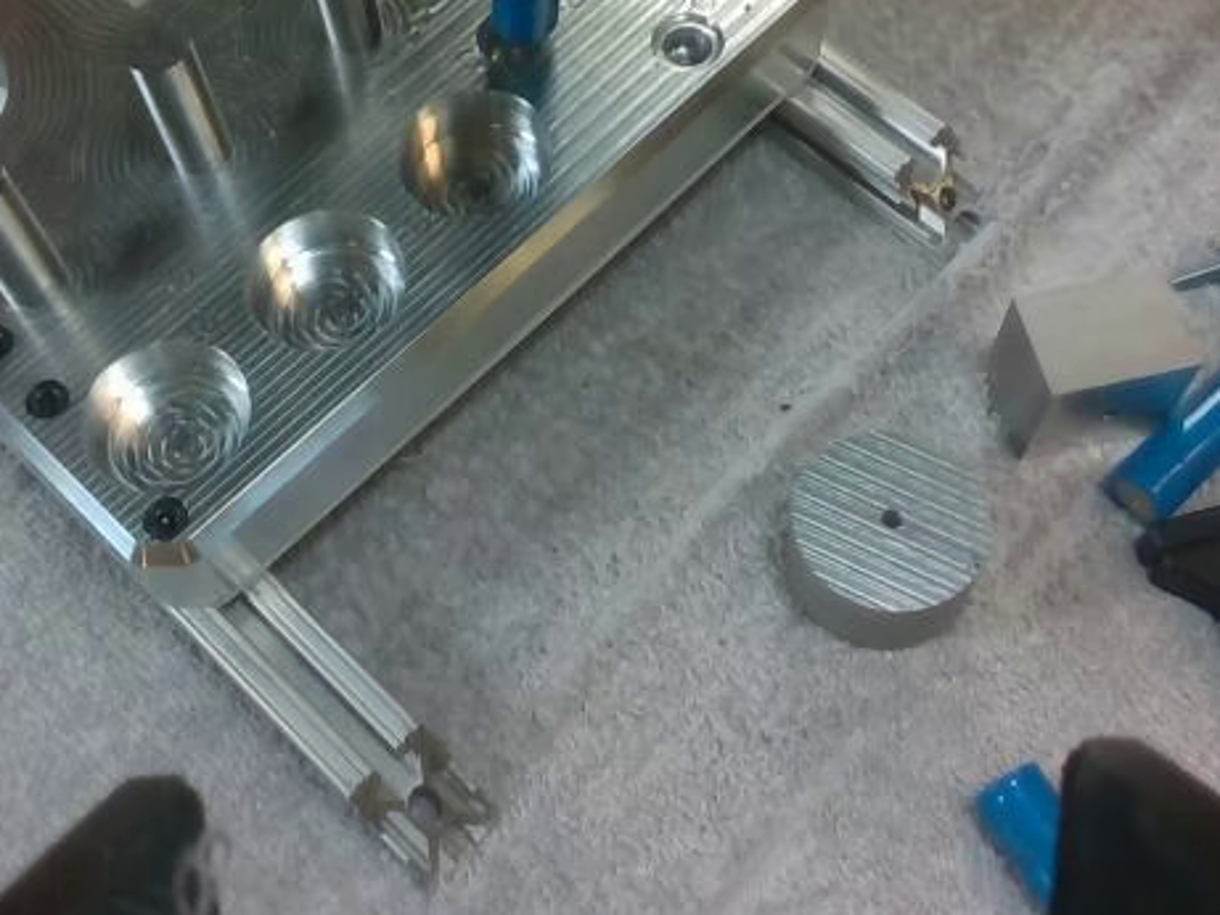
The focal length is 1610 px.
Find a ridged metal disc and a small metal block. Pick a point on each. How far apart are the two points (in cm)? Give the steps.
Ridged metal disc: at (887, 548), depth ≈ 39.8 cm
Small metal block: at (1094, 350), depth ≈ 40.9 cm
Difference across the image ≈ 7.3 cm
Depth difference = 40.9 − 39.8 = 1.1 cm
Distance = √(difference across the image² + depth difference²) = √(7.3² + 1.1²) = 7.4 cm
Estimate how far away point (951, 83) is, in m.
0.494
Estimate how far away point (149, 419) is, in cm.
39.2
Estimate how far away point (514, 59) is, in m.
0.434
